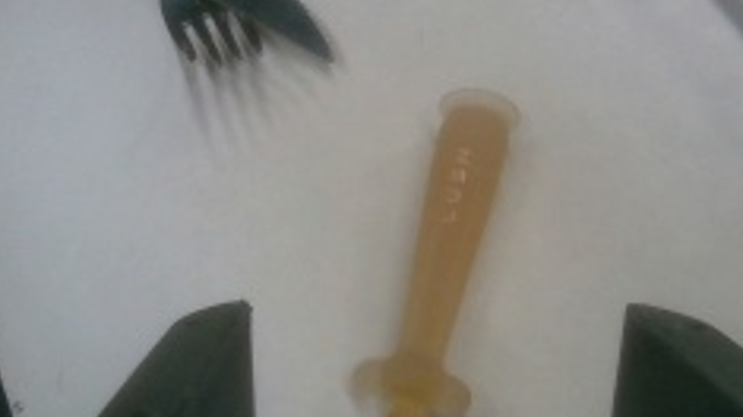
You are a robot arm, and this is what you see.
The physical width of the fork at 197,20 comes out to 0.8 inches.
